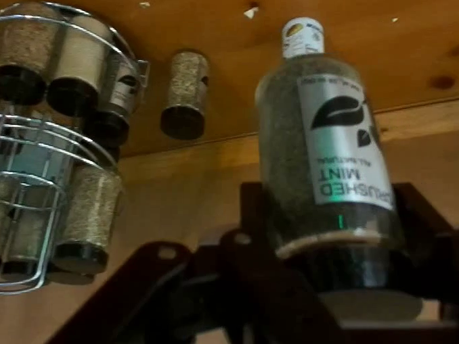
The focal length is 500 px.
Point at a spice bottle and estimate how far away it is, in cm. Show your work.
Position in the image: (181, 126)
Opposite edges: (181, 139), (188, 51)
Size in pixels = sqrt((188 - 181)^2 + (139 - 51)^2) = 88 px
Real size: about 9.4 cm
Depth = focal length * real size / size in pixels = 500 * 9.4 / 88 = 53.4 cm
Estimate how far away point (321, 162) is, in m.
0.144
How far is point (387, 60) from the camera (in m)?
0.524
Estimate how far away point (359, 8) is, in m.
0.468
